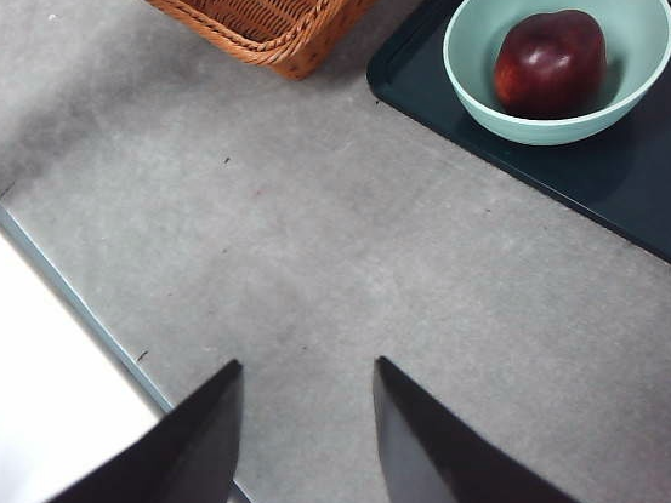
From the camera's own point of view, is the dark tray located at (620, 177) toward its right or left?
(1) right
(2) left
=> 1
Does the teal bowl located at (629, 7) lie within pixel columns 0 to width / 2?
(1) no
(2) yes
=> 1
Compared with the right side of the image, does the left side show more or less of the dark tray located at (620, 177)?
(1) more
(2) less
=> 2
